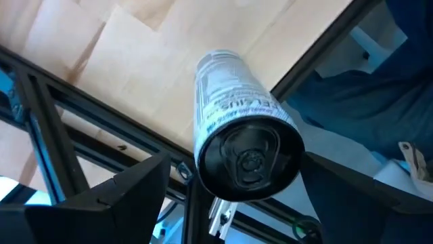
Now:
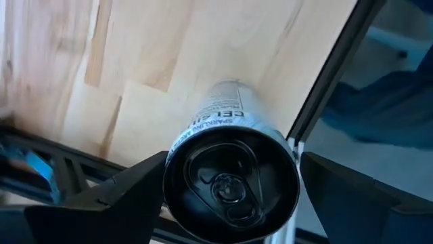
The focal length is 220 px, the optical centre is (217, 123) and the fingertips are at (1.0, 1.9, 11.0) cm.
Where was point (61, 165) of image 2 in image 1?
[25, 81]
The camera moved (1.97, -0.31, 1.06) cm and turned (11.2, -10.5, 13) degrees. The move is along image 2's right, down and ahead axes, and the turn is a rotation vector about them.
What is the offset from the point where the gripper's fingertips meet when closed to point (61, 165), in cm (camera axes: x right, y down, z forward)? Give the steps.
Match in image 1: (25, 81)
Lens distortion: small
Corrected for the turn = (25, 81) rotated by (-11.2, 10.5, -13) degrees = (87, 161)
Shift in x = 87 - 61 = 26 px
Pixels from centre = 87 - 217 = -130 px
Depth = (focal length × move right - pixels from centre × move ahead) / shift = (220 × 1.97 - (-130) × 1.06) / 26 = (433.4 - (-137.8)) / 26 = 571.2 / 26 = 22.0 cm
Right of the camera ≈ -15.8 cm
Down from the camera ≈ 4.2 cm
Offset = (right, down, depth) - fingertips = (-15.8, 4.2, 22.0) - (1.0, 1.9, 11.0) = (-16.8, 2.3, 11.0) cm
If I closed now, would that point be between the fingertips? no
